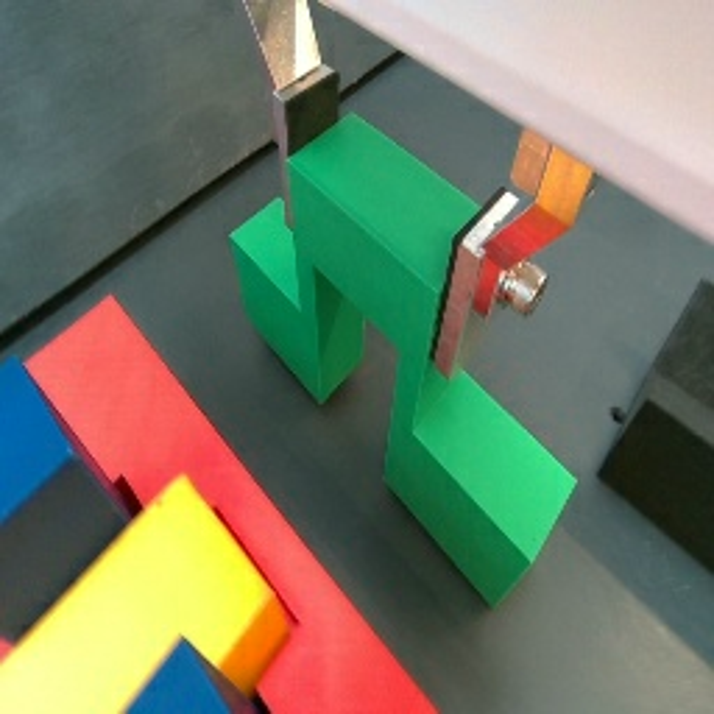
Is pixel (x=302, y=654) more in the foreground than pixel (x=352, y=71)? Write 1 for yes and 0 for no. 1
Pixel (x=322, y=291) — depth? Approx. 18.1 cm.
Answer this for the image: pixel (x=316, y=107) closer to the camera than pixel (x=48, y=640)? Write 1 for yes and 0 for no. 0
